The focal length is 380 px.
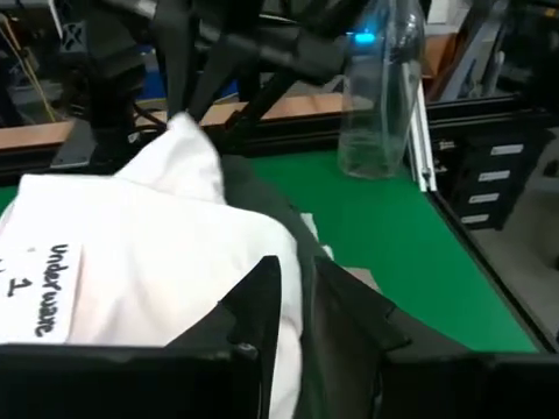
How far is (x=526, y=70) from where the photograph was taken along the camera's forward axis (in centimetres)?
53.5

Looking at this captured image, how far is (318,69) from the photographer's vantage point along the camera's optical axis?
25.0 cm

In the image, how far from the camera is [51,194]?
159 millimetres

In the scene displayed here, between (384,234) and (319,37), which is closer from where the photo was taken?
(319,37)

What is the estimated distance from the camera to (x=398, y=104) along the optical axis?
419mm

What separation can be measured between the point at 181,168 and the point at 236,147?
0.954 ft

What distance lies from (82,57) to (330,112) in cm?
34.1

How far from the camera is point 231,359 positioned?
36 millimetres

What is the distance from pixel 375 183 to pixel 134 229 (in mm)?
356

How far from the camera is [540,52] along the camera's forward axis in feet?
1.680

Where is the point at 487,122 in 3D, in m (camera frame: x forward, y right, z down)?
(0.525, 0.278, -0.117)

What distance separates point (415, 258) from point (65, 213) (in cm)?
30.7

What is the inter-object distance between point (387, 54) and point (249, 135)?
0.658ft

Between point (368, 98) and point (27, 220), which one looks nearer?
point (27, 220)

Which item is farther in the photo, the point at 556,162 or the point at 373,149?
the point at 556,162

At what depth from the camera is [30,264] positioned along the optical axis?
124mm

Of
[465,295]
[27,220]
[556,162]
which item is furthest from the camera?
[556,162]

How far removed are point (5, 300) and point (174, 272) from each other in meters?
0.053

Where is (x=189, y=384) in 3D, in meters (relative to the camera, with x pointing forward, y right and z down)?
(0.035, -0.009, 0.017)

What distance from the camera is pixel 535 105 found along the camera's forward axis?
0.543 meters

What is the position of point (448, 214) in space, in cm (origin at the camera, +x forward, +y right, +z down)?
(41.2, 17.9, 0.6)

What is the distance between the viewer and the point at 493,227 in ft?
2.112

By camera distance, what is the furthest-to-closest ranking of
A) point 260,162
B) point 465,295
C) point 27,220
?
point 260,162
point 465,295
point 27,220
